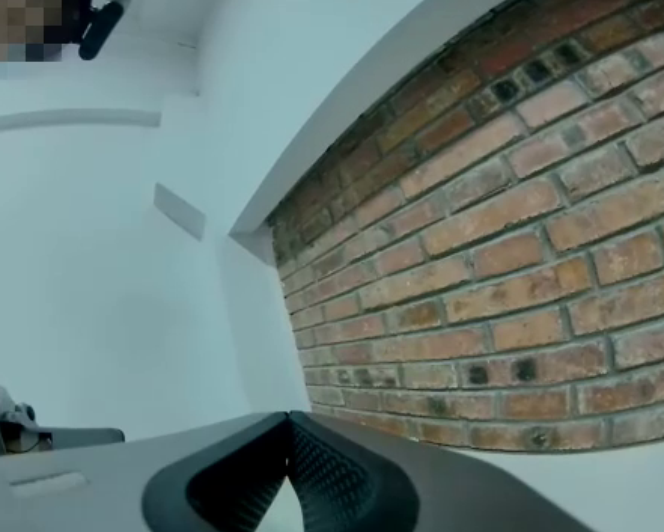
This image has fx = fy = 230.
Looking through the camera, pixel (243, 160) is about 57.4 centimetres away.
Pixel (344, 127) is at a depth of 45.3 centimetres.
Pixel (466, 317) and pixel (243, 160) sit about 62.9 centimetres from each other.
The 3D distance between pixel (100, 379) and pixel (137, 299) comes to 27.3 centimetres.
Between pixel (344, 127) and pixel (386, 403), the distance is 59.4 centimetres.
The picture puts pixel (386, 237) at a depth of 47.1 centimetres.
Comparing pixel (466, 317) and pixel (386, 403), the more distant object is pixel (386, 403).
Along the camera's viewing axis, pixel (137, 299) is 54.6 centimetres out.
